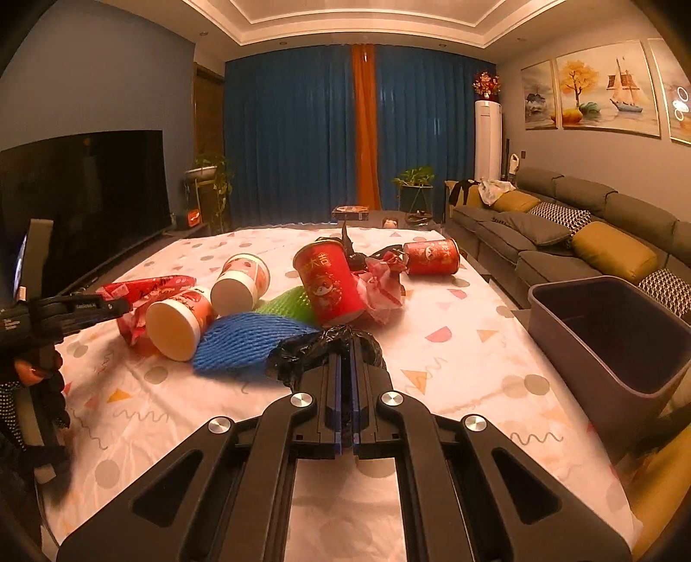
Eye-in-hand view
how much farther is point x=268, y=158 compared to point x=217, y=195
approx. 0.87 m
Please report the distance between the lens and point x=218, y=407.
approx. 0.20 m
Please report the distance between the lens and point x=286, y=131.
approx. 2.90 m
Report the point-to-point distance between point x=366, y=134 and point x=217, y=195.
approx. 1.89 m
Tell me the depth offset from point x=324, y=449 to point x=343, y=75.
approx. 2.50 m
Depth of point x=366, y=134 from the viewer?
approx. 2.88 m
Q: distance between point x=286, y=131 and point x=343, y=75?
approx. 1.03 m
